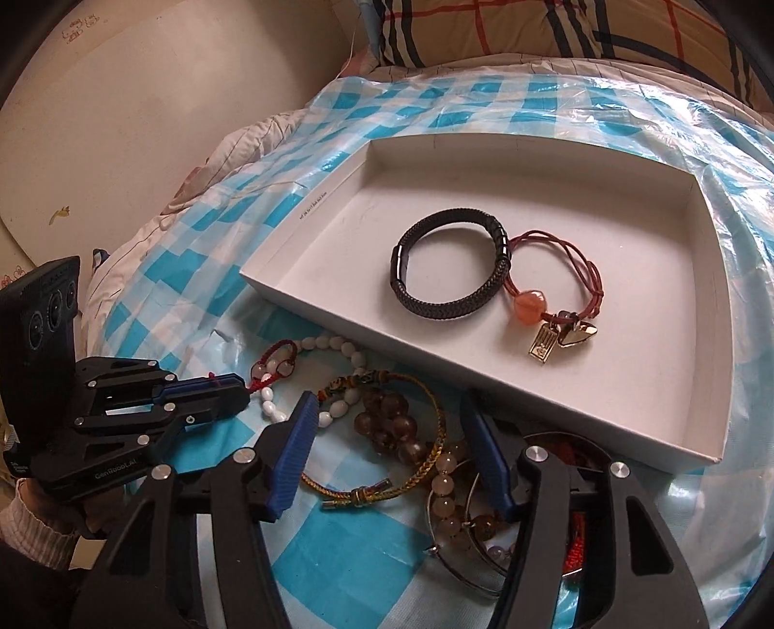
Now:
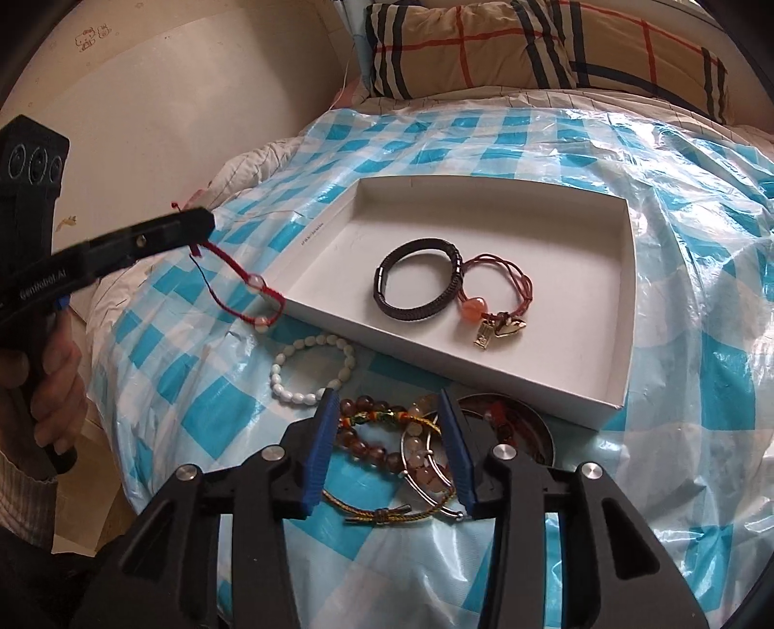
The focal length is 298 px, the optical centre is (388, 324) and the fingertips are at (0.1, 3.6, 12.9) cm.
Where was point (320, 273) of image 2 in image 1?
[324, 252]
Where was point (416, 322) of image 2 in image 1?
[449, 322]
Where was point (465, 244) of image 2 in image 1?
[504, 217]
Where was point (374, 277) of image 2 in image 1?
[391, 259]
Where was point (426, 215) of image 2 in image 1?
[453, 182]
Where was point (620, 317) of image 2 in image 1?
[698, 322]
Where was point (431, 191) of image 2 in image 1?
[457, 154]
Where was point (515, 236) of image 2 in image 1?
[567, 209]
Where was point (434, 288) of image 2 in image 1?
[472, 274]
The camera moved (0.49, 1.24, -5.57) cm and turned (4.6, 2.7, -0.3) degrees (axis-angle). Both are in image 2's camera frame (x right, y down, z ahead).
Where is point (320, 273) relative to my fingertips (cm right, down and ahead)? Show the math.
Match in image 1: (324, 252)
Lens distortion: small
With the camera's turn undone = (324, 252) rotated by (-4.6, -2.7, 0.3) degrees = (311, 276)
Parallax in x = 311 − 320 = -9 px, too small to triangulate
Depth ≈ 28.6 cm
Right of the camera ≈ -6.7 cm
Down from the camera ≈ -5.1 cm
Offset = (right, down, depth) − fingertips = (-6.7, -5.1, 28.6) − (0.1, 3.6, 12.9) = (-6.8, -8.7, 15.7) cm
Between the fingers? no
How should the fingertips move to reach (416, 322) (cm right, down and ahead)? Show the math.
Match in image 1: (449, 322)
Lens distortion: small
With the camera's turn undone = (449, 322) rotated by (-4.6, -2.7, 0.3) degrees = (435, 346)
Parallax in y = 346 − 322 = 24 px
Pixels from centre = 346 − 324 = 22 px
Depth = (focal length × move down − pixels from centre × move ahead) ÷ parallax = (298 × 1.24 − 22 × (-5.57)) ÷ 24 = (369.52 − (-122.54)) ÷ 24 = 492.06 ÷ 24 = 20.5 cm
Right of the camera = (x − centre x) × depth ÷ focal length = (416 − 388) × 20.5 ÷ 298 = 1.9 cm
Down from the camera = (y − centre y) × depth ÷ focal length = (322 − 324) × 20.5 ÷ 298 = -0.1 cm
Offset = (right, down, depth) − fingertips = (1.9, -0.1, 20.5) − (0.1, 3.6, 12.9) = (1.8, -3.7, 7.6) cm
Between the fingers? no
